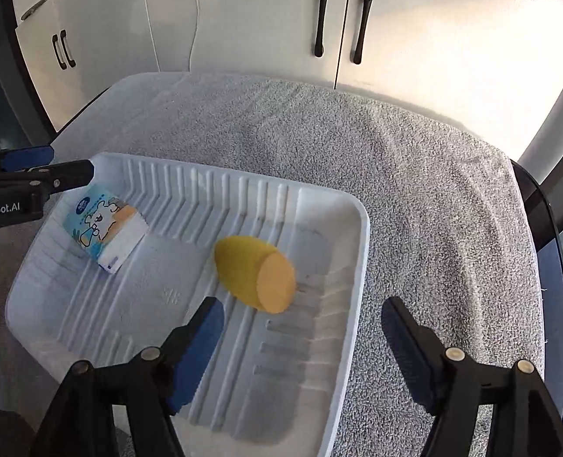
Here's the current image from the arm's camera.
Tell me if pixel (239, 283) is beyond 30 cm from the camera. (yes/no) no
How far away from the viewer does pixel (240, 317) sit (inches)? 6.6 in.
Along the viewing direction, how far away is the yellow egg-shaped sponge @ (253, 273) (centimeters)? It's 14.5 cm away.
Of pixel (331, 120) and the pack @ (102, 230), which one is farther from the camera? Farther: pixel (331, 120)
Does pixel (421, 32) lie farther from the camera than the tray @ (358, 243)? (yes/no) yes
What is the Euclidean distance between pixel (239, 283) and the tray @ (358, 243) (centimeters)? About 7.7 cm, straight-line.
